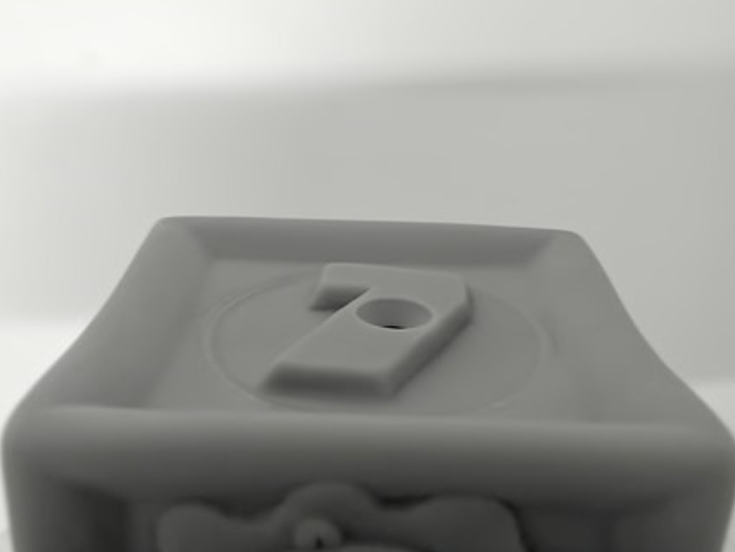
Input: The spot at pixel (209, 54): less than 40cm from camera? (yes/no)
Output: Yes.
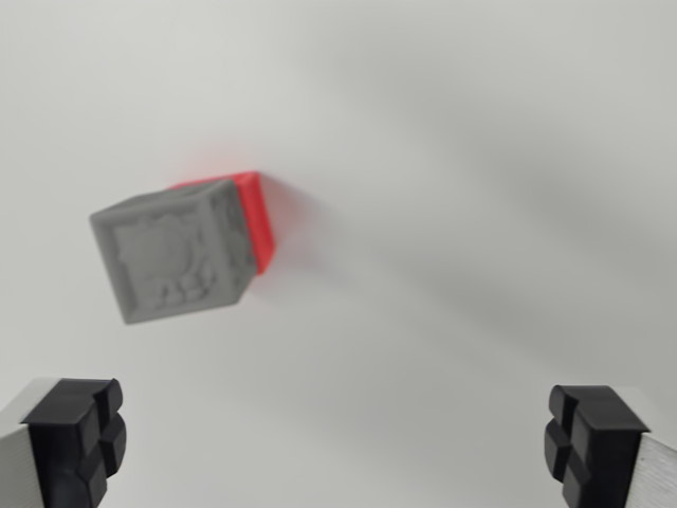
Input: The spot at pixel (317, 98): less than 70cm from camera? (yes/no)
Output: Yes.
